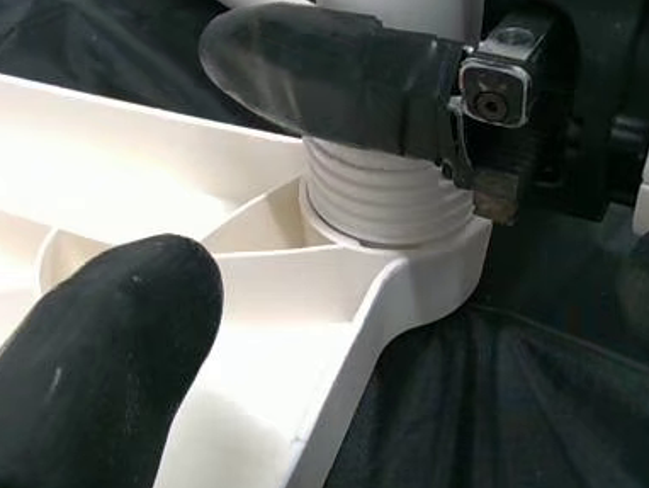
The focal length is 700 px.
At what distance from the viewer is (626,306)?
96mm

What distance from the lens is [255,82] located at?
151 mm

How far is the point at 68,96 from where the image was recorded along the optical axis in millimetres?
237

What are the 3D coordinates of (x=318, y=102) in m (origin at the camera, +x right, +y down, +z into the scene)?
(-0.001, -0.029, 0.140)

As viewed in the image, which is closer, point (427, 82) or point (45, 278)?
point (427, 82)

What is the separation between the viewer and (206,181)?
22.2 centimetres

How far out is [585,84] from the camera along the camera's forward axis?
0.111m

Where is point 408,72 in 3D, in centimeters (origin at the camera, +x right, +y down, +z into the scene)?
(1.5, -3.1, 12.4)

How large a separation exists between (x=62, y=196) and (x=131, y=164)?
2.4 cm

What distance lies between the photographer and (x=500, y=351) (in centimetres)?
17.3

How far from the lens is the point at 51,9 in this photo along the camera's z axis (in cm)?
31.5

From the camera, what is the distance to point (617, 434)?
0.512ft

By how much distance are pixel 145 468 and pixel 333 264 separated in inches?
4.13

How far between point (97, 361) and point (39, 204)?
17.6 cm

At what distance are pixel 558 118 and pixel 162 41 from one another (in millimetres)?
216

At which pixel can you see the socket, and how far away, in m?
(384,262), 0.173 m

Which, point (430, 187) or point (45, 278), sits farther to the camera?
point (45, 278)

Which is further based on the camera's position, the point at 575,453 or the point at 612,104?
the point at 575,453
